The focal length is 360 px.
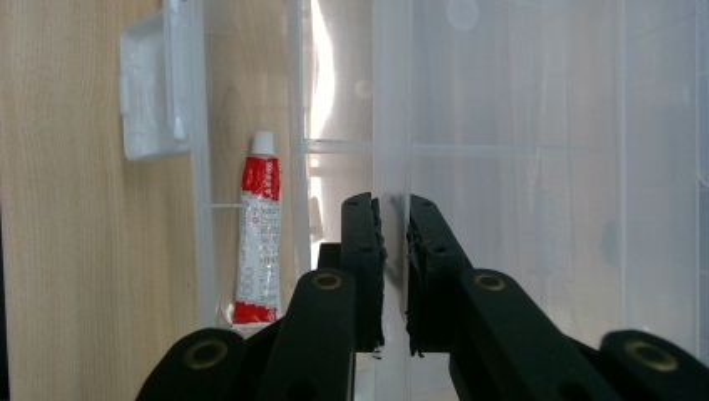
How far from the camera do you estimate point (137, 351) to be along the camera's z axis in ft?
0.74

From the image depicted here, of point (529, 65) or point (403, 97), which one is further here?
point (529, 65)

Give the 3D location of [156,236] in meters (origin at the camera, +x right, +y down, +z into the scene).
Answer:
(-0.127, 0.023, 0.234)

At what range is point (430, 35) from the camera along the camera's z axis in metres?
0.18

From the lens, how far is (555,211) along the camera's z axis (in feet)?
0.64

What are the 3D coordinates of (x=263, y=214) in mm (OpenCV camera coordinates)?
(-60, 10, 240)

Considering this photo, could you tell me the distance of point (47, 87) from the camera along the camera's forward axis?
0.705 ft

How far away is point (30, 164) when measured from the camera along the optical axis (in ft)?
0.69

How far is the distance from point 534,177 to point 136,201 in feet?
0.78

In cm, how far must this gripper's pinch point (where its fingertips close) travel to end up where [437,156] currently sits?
7.7

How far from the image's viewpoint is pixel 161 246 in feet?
0.77

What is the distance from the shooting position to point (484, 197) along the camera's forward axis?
184 millimetres

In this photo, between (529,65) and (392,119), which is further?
(529,65)

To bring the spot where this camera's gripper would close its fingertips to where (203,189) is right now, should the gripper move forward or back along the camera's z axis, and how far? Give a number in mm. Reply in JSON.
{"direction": "forward", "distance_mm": 43}

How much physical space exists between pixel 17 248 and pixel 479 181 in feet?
0.85

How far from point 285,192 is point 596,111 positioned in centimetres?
19.6

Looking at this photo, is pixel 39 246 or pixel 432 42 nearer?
pixel 432 42

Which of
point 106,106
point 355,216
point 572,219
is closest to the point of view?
point 355,216

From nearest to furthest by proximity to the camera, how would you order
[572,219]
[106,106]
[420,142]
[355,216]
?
[355,216]
[420,142]
[572,219]
[106,106]

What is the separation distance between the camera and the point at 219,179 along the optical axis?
0.25m

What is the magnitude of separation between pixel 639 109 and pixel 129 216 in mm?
313

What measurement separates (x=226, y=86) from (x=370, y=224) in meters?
0.20

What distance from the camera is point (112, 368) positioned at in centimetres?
22.2

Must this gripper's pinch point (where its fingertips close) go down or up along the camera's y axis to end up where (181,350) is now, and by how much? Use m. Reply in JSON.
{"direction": "down", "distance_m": 0.017}

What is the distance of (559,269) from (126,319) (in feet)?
0.85

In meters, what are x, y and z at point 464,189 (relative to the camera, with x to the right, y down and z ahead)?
(0.055, -0.005, 0.181)

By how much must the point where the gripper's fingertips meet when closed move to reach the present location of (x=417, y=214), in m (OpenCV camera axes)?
(0.008, -0.003, -0.016)
